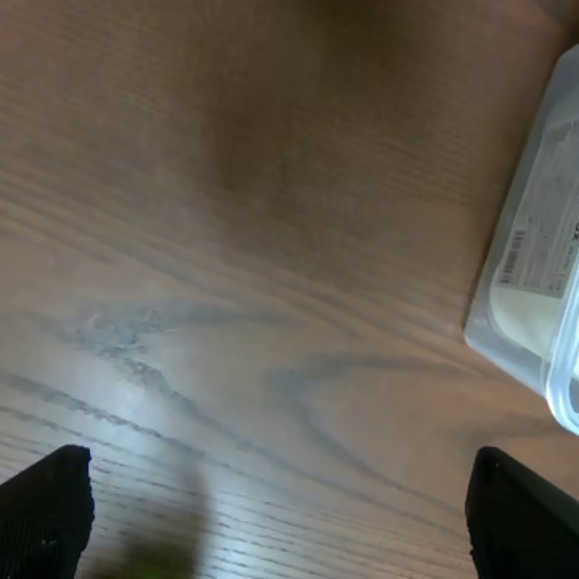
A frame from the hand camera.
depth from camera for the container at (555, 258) 20.1 cm
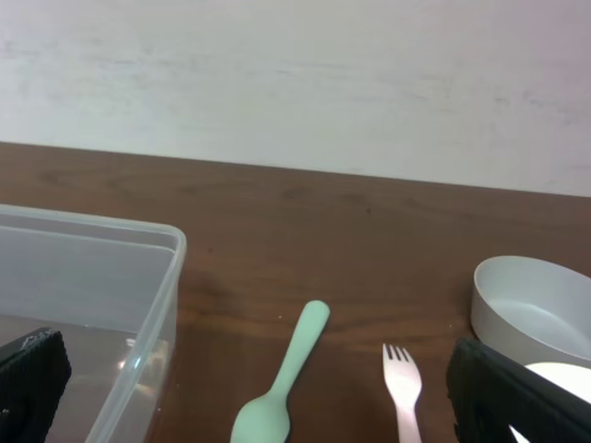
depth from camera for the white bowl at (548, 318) 36.2 cm
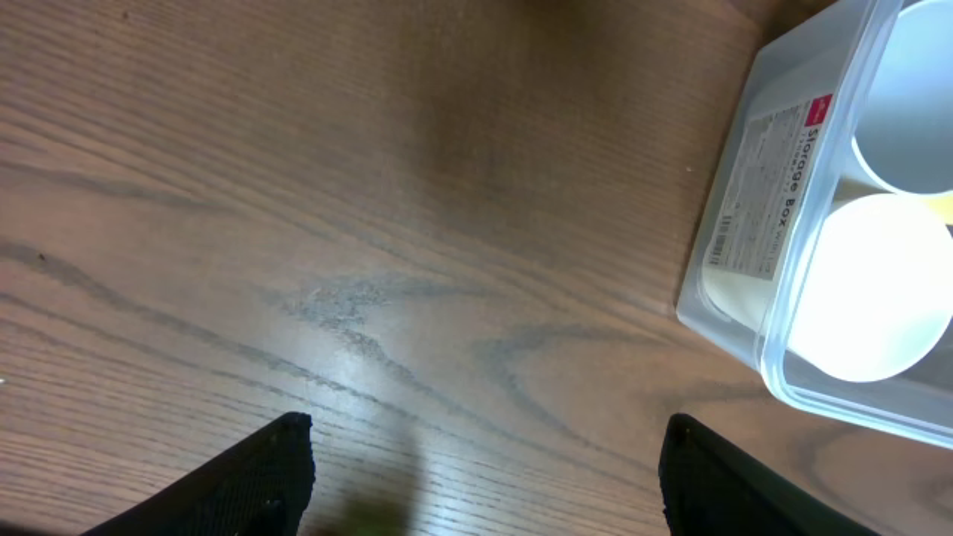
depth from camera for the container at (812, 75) 21.4 cm
